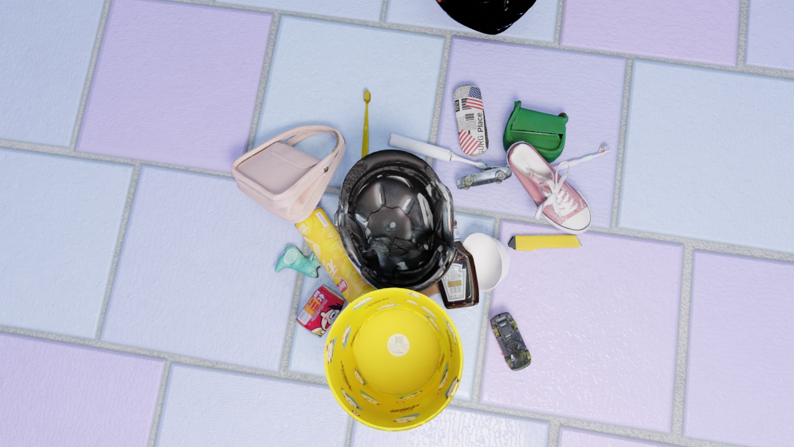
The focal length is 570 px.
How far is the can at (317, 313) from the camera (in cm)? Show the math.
Edge pixels: (334, 292), (307, 330)
Physical size across the line of sight ≈ 9.6 cm
Size in pixels = √((334 - 307)² + (330 - 292)²) = 47 px
Distance = focal length · physical size / size in pixels = 570 · 9.6 / 47 = 116.4 cm
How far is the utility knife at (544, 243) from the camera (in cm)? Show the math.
Edge pixels: (508, 243), (580, 242)
Physical size across the line of sight ≈ 15.1 cm
Size in pixels = √((580 - 508)² + (243 - 242)²) = 72 px
Distance = focal length · physical size / size in pixels = 570 · 15.1 / 72 = 119.5 cm
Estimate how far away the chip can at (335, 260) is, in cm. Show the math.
Edge pixels: (307, 216), (360, 296)
Physical size across the line of sight ≈ 19.4 cm
Size in pixels = √((360 - 307)² + (296 - 216)²) = 96 px
Distance = focal length · physical size / size in pixels = 570 · 19.4 / 96 = 115.2 cm
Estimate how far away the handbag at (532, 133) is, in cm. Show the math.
Edge pixels: (505, 126), (565, 142)
Physical size across the line of sight ≈ 13.2 cm
Size in pixels = √((565 - 505)² + (142 - 126)²) = 62 px
Distance = focal length · physical size / size in pixels = 570 · 13.2 / 62 = 121.4 cm
